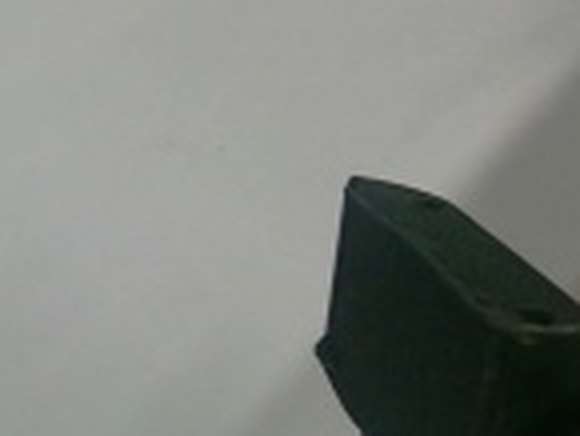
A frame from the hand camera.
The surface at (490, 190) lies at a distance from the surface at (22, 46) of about 5 inches.
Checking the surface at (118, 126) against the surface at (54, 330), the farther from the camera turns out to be the surface at (118, 126).
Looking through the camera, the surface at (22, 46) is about 9 inches away.
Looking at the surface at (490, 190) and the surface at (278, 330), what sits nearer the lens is the surface at (278, 330).
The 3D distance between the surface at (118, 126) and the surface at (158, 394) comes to 3 inches.
